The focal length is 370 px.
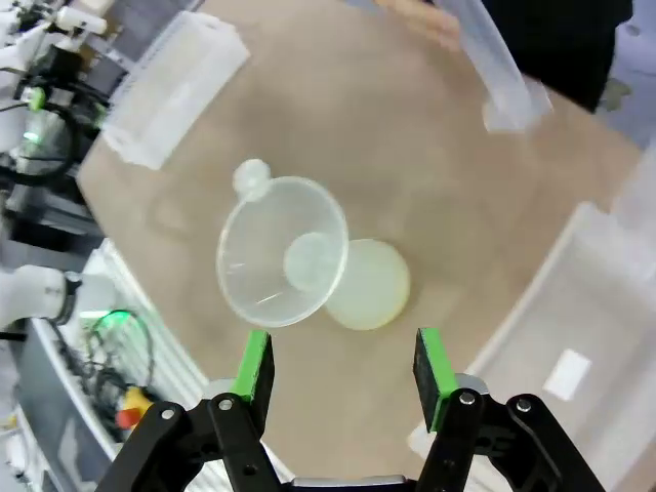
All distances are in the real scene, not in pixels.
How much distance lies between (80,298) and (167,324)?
0.329 meters

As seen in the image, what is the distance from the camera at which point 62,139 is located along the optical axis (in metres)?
1.289

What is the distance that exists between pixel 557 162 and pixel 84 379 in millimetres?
1044

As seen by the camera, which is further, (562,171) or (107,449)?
(107,449)

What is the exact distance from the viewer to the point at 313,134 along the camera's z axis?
0.506m

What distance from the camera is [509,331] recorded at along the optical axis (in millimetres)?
370

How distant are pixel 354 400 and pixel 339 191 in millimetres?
260

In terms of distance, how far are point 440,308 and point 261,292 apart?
0.733ft

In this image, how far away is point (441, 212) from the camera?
1.385ft

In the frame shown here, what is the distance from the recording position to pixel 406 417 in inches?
15.38

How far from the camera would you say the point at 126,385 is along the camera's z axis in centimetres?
71.5

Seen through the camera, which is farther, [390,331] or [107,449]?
[107,449]

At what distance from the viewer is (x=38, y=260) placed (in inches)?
81.72

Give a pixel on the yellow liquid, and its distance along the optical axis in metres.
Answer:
(374, 292), 0.419 metres

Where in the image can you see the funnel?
(281, 252)

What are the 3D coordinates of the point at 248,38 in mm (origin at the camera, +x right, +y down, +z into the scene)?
(-155, -402, 603)

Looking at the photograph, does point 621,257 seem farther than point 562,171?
No

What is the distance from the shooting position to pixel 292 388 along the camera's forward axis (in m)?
0.444

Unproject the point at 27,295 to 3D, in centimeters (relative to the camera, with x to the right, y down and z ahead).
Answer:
(-60.7, 8.3, 56.3)
